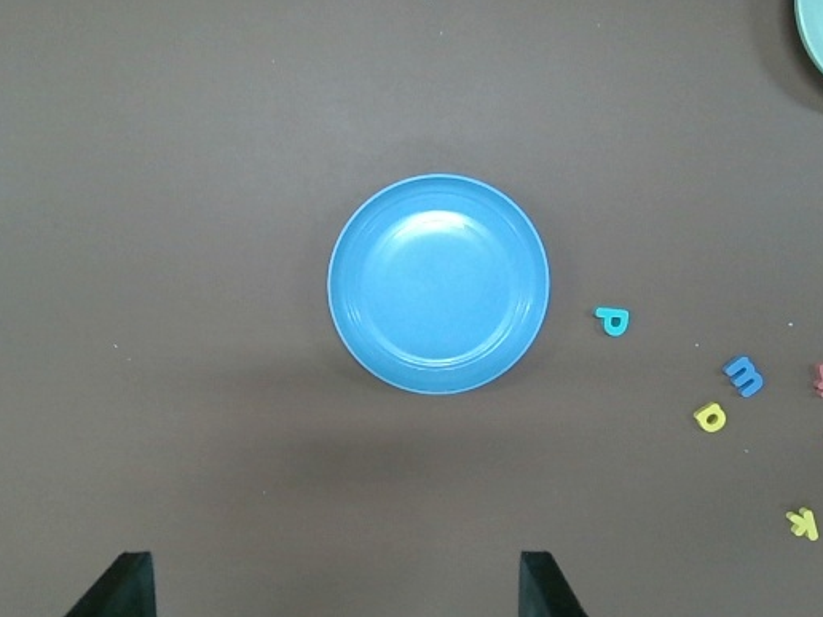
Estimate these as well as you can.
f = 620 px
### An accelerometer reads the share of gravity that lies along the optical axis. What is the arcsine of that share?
82 degrees.

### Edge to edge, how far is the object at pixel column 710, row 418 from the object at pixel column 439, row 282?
17.9 cm.

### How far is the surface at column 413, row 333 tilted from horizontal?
5 degrees.

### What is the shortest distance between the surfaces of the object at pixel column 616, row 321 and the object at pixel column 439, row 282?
5.2 cm.

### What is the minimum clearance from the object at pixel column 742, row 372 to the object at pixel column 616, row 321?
10.3 cm.

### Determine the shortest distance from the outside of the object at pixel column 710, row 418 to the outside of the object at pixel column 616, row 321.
10.9 cm.

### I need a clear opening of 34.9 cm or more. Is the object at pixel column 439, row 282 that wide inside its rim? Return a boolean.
False

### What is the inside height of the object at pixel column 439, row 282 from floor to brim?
2.0 cm.

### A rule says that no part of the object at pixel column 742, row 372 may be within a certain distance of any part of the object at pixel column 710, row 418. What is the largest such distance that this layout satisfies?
2.3 cm.

